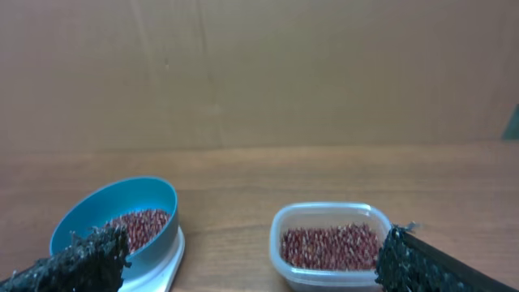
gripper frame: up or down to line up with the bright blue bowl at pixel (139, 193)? down
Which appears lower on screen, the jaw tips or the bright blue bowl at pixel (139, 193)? the jaw tips
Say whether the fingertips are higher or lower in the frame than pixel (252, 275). higher
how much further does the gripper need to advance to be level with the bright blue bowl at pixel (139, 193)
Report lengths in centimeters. 29.2 centimeters
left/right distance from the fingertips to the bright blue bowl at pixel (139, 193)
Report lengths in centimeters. left by 19.9 centimeters
